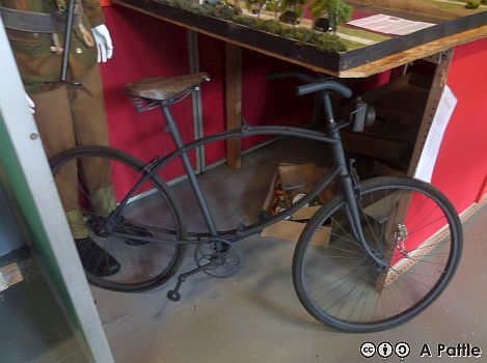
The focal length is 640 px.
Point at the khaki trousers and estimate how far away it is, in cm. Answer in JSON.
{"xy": [71, 131], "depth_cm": 276.3}
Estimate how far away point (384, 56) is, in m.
2.214
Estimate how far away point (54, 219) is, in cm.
201.7
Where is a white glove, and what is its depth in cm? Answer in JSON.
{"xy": [103, 43], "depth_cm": 282.5}
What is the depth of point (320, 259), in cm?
319.2
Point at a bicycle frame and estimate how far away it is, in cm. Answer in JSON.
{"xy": [242, 133], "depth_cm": 247.0}
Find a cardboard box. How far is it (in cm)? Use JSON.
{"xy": [289, 192], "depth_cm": 334.9}
